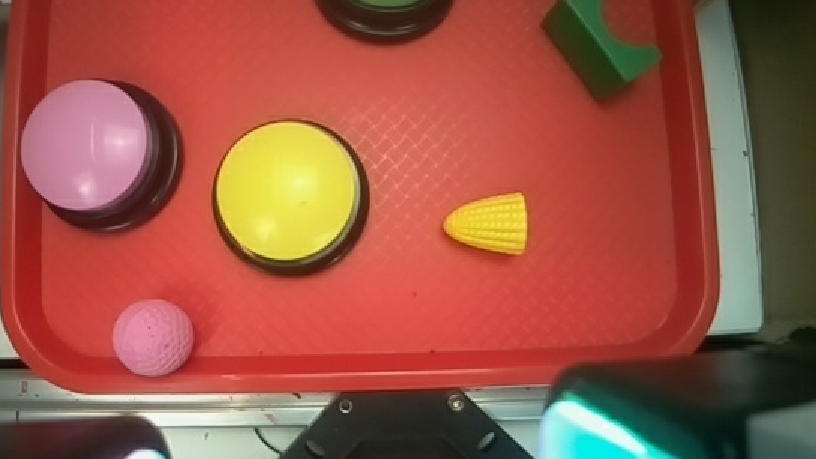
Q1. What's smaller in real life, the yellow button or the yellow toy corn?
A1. yellow toy corn

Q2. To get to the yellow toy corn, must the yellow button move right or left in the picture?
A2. right

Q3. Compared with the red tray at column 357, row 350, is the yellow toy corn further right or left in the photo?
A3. right

